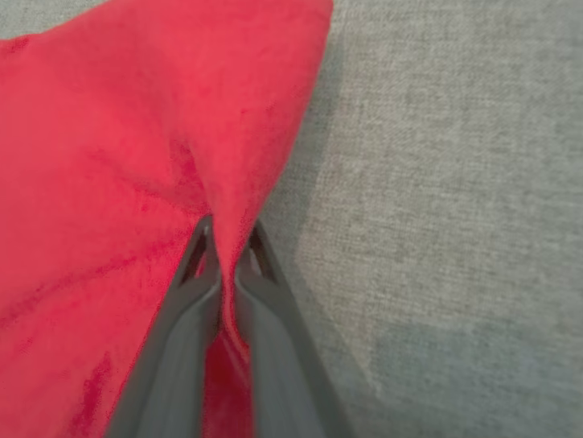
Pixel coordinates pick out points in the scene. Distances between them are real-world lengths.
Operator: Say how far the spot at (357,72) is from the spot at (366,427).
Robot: 9.3 centimeters.
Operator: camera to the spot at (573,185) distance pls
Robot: 10.3 centimeters.
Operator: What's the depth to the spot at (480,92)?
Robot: 11.0 centimeters.
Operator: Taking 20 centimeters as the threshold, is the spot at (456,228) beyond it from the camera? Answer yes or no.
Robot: No.
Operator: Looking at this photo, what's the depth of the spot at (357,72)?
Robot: 11.8 centimeters.
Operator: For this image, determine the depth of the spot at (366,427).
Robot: 10.1 centimeters.
